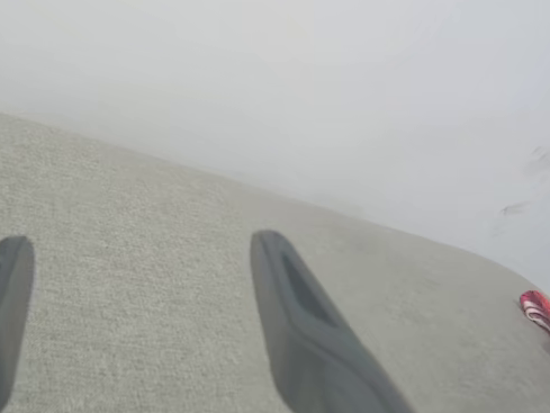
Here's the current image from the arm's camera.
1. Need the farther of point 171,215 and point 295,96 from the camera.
point 295,96
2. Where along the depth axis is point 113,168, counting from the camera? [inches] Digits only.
14.7
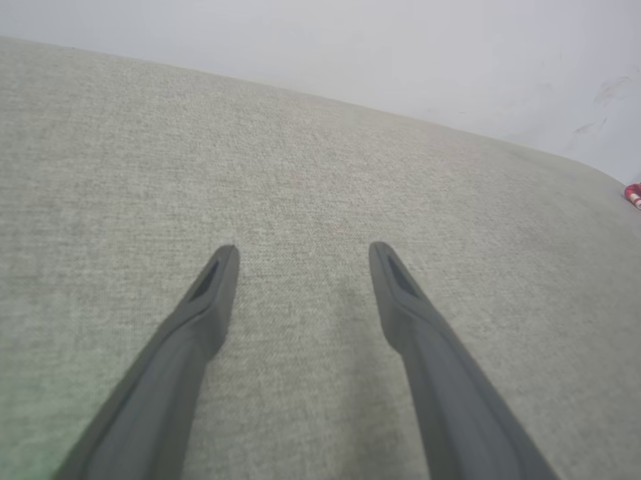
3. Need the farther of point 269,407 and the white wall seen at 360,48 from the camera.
white wall seen at 360,48
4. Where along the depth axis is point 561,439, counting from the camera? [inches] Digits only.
4.3
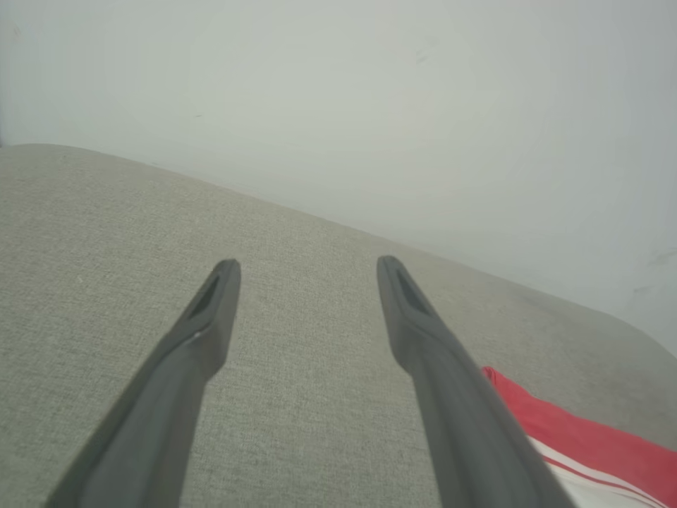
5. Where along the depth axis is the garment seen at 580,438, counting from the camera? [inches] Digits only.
11.5
